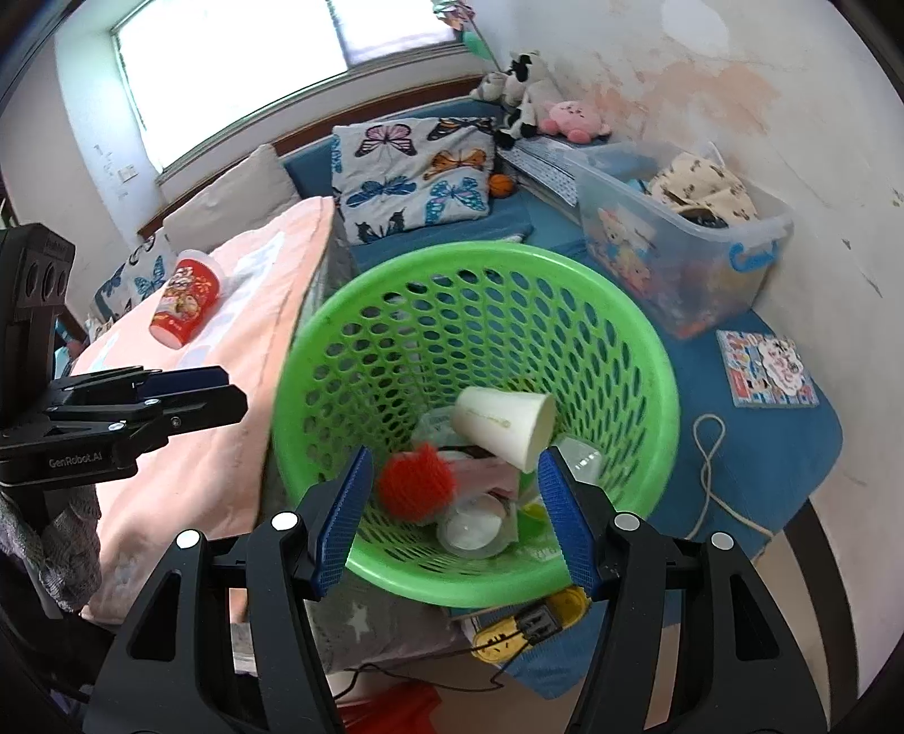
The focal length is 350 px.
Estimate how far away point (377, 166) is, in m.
1.046
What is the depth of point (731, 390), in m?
0.443
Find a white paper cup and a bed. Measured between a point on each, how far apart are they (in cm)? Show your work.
White paper cup: pixel (503, 424), depth ≈ 29.9 cm
Bed: pixel (692, 386), depth ≈ 47.7 cm
Gap across the image ≈ 34.8 cm
Depth gap = 47.7 - 29.9 = 17.8 cm
Straight-line distance = sqrt(gap across the image^2 + depth gap^2) = sqrt(34.8^2 + 17.8^2) = 39.1 cm
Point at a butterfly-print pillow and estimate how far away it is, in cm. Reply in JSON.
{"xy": [418, 175], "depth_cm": 105.4}
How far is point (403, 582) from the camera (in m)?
0.143
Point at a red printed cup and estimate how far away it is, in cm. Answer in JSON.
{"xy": [184, 302], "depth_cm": 33.4}
